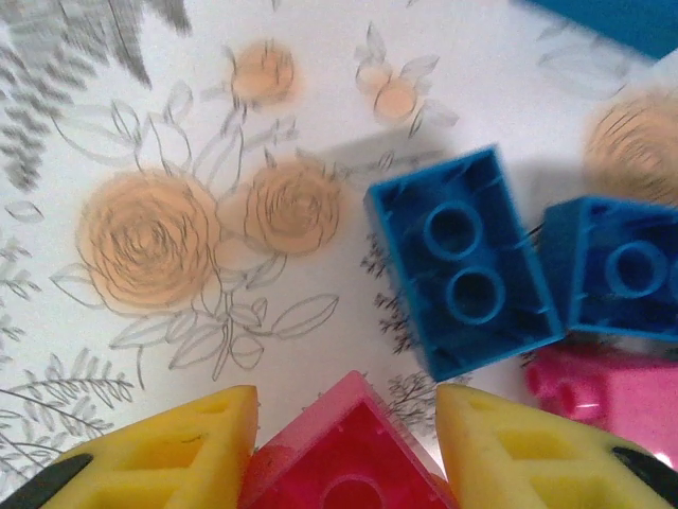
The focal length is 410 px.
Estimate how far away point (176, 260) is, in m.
0.12
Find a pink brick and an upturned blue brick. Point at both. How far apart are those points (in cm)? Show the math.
Pink brick: pixel (350, 467), depth: about 7.6 cm
Upturned blue brick: pixel (461, 265), depth: about 9.8 cm
Offset across the image: about 4.6 cm
Depth offset = 9.8 - 7.6 = 2.2 cm
Distance = sqrt(offset across the image^2 + depth offset^2) = sqrt(4.6^2 + 2.2^2) = 5.1 cm
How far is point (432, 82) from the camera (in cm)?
12.0
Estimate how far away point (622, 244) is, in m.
0.10
